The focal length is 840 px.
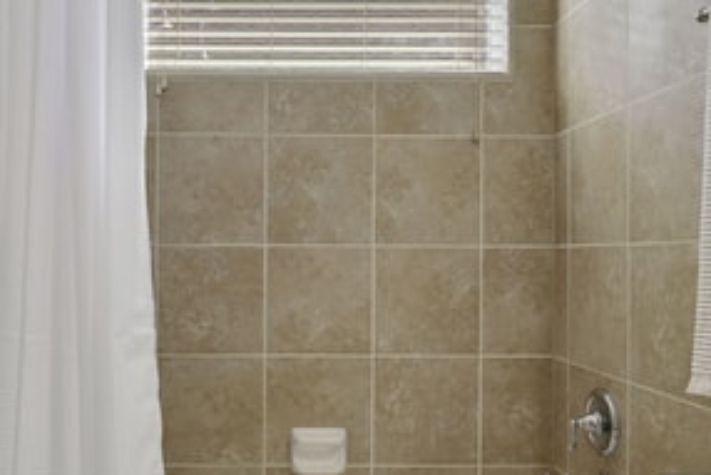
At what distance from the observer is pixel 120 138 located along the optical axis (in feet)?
4.92

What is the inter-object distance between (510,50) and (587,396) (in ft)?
3.29

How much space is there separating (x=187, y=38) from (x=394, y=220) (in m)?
0.79

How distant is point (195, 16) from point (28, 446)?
145 centimetres

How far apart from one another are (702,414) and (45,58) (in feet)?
4.48

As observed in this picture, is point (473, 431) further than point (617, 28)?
Yes

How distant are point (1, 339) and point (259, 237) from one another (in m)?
1.06

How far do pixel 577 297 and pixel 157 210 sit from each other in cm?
118

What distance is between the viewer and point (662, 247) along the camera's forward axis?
5.91 feet

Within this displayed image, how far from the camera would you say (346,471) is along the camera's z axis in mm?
2403

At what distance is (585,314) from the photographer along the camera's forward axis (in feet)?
7.25

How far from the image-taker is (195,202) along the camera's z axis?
238cm

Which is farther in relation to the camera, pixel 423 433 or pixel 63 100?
pixel 423 433

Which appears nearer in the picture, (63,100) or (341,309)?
(63,100)

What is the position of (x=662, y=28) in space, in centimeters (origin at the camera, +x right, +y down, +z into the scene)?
(63, -43, 182)

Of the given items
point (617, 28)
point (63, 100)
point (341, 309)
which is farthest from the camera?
point (341, 309)

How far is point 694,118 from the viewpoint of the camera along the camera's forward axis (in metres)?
1.68

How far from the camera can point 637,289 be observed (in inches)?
75.1

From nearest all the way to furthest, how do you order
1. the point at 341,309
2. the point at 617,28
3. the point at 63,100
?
the point at 63,100
the point at 617,28
the point at 341,309

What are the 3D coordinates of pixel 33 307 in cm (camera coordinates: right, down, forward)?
(-56, 12, 141)

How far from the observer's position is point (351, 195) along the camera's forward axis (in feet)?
7.96

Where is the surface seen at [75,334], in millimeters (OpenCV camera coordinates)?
(-489, 170, 1431)

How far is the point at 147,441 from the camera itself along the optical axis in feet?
4.84
